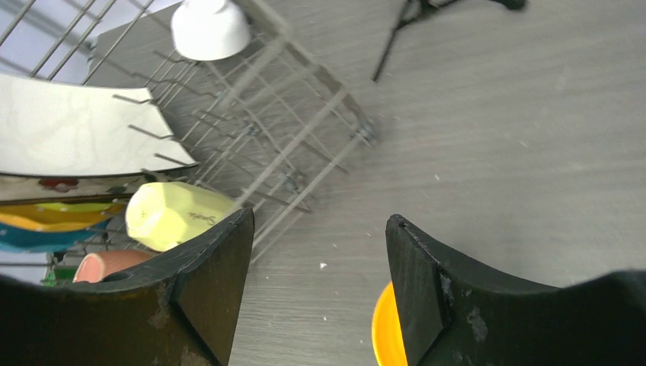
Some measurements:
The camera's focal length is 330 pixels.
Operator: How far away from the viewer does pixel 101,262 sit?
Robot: Pixel 101,262 sits about 35.9 cm away.
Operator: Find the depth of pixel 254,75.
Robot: 52.7 cm from the camera.
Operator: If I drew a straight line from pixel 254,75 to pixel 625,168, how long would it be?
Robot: About 48.1 cm, straight-line.
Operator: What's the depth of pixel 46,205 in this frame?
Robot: Its depth is about 40.5 cm.
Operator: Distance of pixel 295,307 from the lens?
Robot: Its depth is about 41.2 cm.
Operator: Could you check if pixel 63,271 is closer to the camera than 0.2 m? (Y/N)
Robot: N
